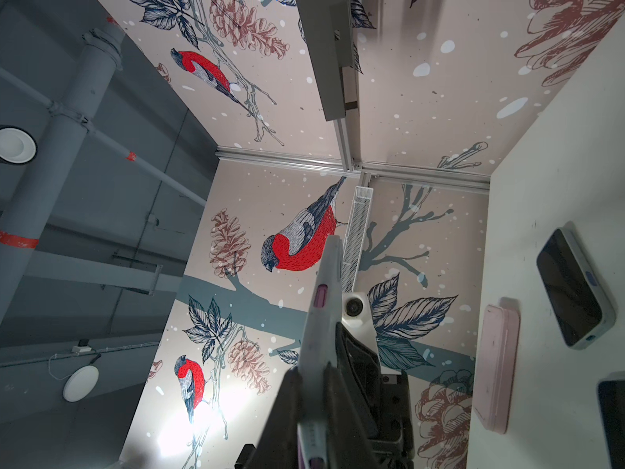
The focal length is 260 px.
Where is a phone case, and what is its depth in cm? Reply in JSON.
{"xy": [497, 350], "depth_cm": 47.4}
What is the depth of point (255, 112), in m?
0.794
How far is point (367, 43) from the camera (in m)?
0.509
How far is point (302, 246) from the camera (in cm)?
88.9
